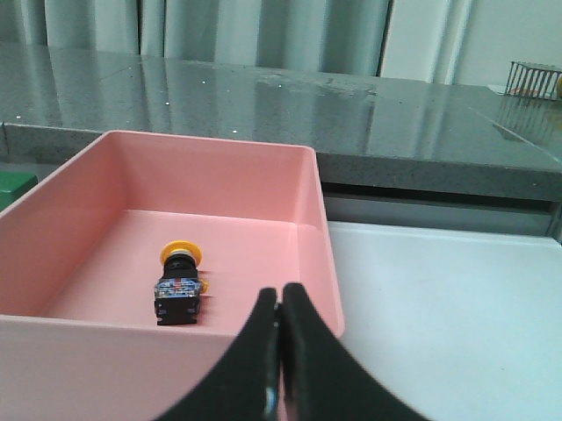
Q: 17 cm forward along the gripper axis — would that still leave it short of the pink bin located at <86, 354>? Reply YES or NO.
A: NO.
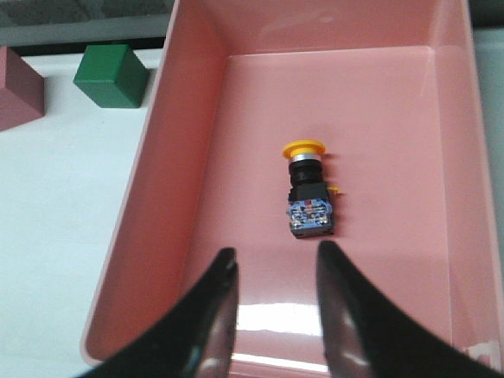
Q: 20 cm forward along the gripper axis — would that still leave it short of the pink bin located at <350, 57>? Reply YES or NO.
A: YES.
